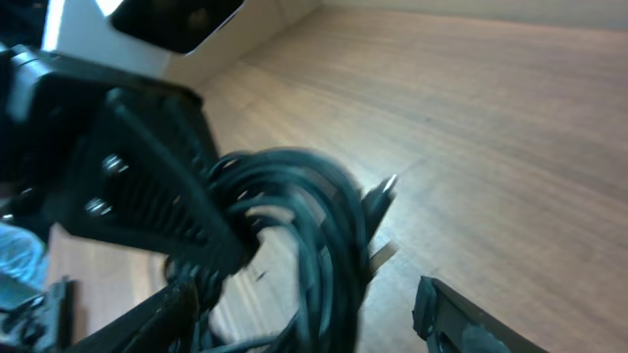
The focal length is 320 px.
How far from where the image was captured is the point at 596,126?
305 millimetres

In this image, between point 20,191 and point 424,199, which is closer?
point 20,191

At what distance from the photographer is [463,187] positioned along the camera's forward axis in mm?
316

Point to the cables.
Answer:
[314,226]

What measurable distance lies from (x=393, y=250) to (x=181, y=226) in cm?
22.2

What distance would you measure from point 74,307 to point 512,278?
1.673ft

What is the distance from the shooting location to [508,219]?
0.277m

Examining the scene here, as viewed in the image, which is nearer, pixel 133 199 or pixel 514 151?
pixel 133 199

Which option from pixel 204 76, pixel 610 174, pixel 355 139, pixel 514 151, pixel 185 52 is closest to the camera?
pixel 185 52

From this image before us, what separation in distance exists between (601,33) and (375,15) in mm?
396

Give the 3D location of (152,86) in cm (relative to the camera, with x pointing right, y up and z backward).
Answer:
(-7.1, 4.0, -14.2)

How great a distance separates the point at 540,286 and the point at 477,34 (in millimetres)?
399

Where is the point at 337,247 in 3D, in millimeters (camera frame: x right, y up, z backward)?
(9, -24, -106)

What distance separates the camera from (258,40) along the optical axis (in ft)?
2.682

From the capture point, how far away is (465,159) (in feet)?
1.107

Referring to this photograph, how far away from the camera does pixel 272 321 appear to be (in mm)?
297

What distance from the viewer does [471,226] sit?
0.937 feet

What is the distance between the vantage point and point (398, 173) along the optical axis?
14.17 inches
